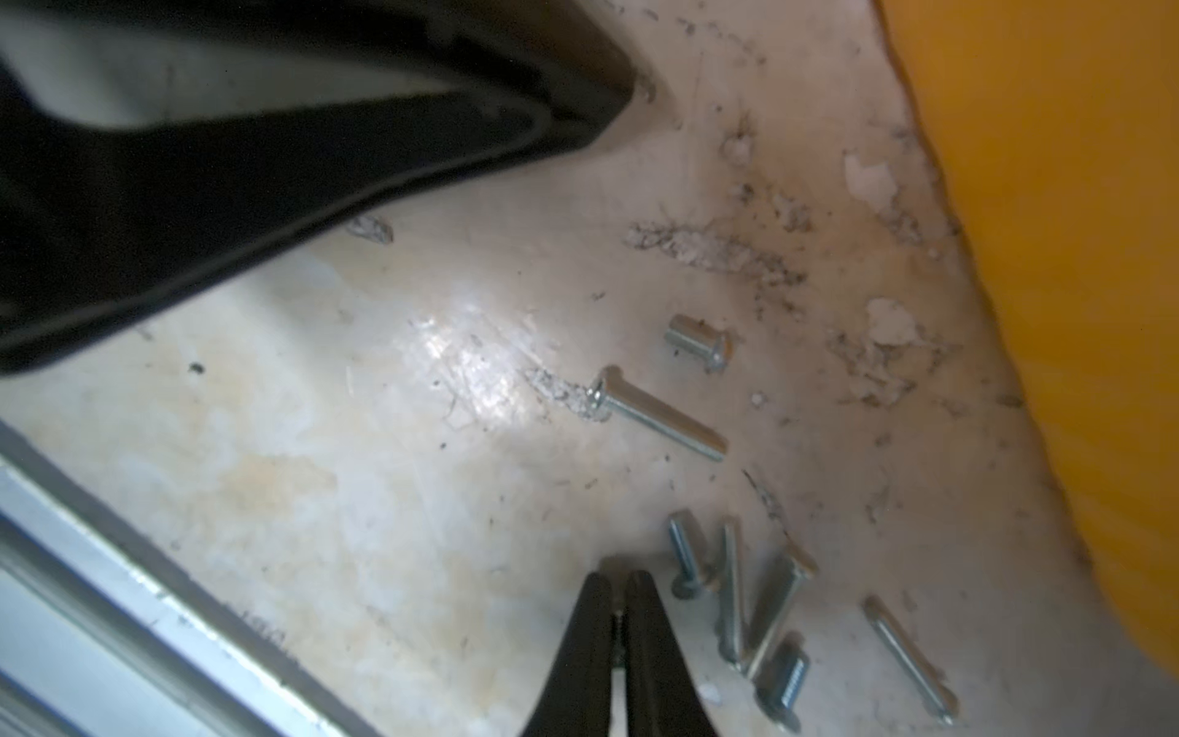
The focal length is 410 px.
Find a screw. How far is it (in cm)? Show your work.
Location: (611, 395)
Opposite edges: (596, 381), (715, 460)
Apparent size = √((715 − 596)² + (460 − 381)²) = 143 px
Actual size ≈ 3.2 cm
Depth = focal length × actual size / apparent size = 410 × 3.2 / 143 = 9.2 cm
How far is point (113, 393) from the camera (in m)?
0.087
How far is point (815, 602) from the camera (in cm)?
10.2
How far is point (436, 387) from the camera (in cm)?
9.0
